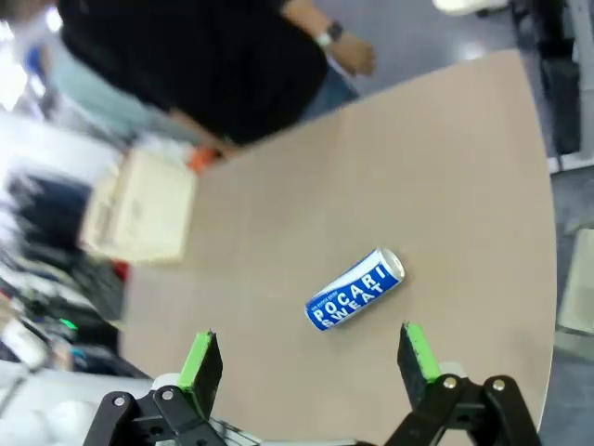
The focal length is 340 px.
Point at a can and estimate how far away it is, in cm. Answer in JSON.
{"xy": [378, 273], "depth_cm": 37.7}
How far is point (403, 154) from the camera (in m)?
0.446
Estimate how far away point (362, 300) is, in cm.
39.4
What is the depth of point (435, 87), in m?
0.429
